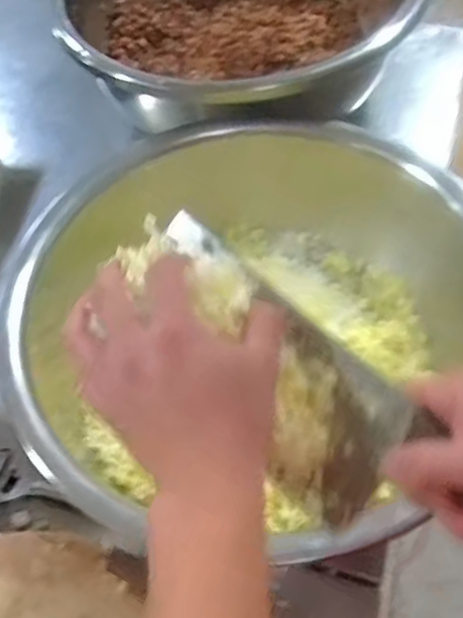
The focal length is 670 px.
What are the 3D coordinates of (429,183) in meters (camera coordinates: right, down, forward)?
(0.197, -0.125, 0.667)

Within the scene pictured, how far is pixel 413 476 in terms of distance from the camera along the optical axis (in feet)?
1.21

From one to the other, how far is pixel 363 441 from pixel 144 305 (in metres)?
0.15

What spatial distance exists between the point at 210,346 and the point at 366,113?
24.62 inches

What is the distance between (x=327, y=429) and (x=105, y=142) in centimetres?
65.8

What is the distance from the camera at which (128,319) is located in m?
0.38

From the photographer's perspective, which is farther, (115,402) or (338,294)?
(338,294)

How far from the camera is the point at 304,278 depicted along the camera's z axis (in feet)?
2.37

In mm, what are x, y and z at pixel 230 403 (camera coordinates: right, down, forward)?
(-1, 48, 342)

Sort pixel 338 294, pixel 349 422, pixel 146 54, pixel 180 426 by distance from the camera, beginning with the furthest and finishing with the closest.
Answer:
pixel 146 54 → pixel 338 294 → pixel 349 422 → pixel 180 426

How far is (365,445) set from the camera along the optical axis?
0.39m

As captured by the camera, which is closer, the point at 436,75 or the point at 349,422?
the point at 349,422

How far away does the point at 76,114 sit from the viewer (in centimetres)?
95.6

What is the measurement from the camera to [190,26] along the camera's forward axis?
95.3 cm

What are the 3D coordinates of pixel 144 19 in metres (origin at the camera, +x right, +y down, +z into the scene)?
(-0.124, -0.413, 0.948)

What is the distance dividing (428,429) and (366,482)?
4.8 centimetres

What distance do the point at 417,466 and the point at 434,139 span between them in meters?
0.71

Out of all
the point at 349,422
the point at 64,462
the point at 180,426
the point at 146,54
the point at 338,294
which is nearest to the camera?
the point at 180,426

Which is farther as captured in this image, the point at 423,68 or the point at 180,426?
the point at 423,68

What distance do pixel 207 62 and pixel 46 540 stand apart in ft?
2.06

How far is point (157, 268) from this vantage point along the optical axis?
0.40m

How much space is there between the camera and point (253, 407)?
0.34 m

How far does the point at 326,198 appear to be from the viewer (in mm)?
753
